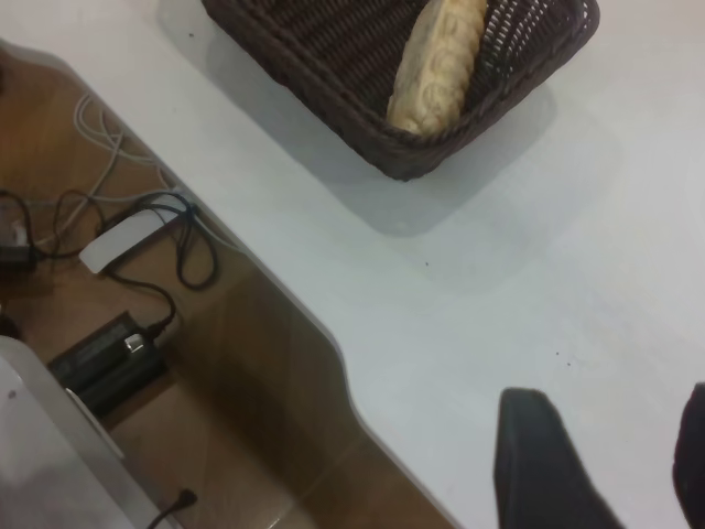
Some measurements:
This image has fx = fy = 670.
Say which is nearer to the lens: the surface at [597, 422] or the surface at [197, 39]. surface at [597, 422]
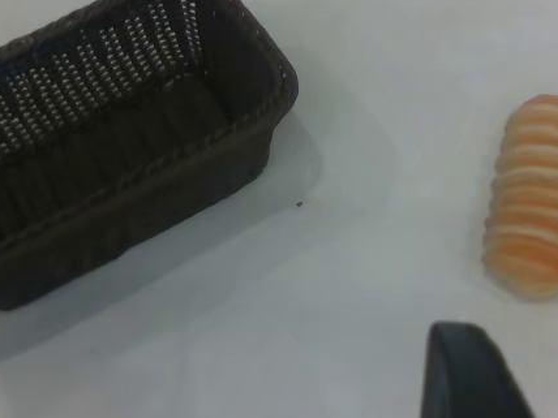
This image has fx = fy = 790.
Say which is nearer to the lens: the surface at [270, 90] or the surface at [86, 136]. surface at [270, 90]
